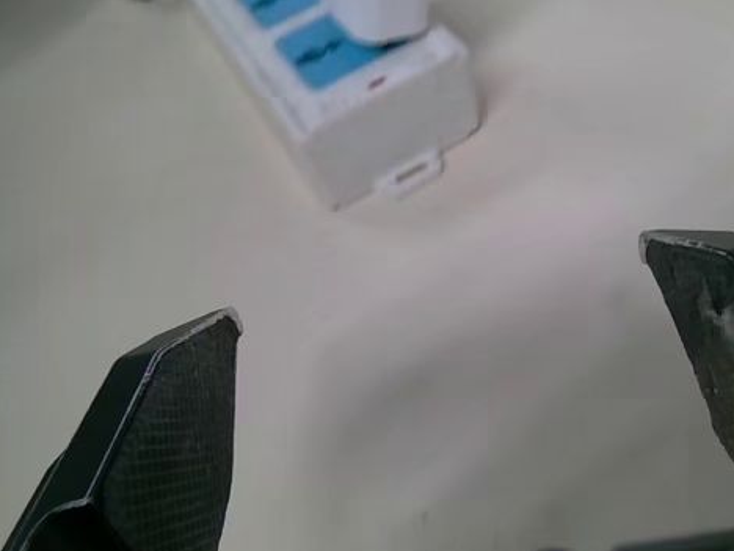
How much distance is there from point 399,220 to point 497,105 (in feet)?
0.16

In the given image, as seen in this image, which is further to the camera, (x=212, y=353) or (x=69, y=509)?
(x=212, y=353)

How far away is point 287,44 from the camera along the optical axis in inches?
6.89

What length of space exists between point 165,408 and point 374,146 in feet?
0.36

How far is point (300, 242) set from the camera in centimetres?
17.8

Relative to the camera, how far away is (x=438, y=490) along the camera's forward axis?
128mm

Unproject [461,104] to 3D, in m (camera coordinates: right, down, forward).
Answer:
(0.026, -0.048, 0.171)

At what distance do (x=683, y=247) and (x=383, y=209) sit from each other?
3.94 inches

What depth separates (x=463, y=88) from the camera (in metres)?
0.17

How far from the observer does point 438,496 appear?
0.417 ft

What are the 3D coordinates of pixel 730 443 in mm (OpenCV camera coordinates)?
(48, 22, 80)

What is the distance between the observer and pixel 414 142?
0.569 ft

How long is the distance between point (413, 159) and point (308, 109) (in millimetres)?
35

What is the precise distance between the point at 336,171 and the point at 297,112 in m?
0.02

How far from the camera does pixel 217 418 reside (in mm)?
90

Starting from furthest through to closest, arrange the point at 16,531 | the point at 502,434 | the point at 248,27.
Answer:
the point at 248,27 → the point at 502,434 → the point at 16,531

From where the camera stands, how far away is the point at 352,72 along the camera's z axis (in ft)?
0.53

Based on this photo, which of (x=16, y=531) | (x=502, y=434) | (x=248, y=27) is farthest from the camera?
(x=248, y=27)

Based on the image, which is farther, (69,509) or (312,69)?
(312,69)

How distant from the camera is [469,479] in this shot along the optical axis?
128mm

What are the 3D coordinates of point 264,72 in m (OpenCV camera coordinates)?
(-0.028, -0.056, 0.171)

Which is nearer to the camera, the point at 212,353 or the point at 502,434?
the point at 212,353

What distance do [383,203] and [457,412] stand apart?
6.8 cm
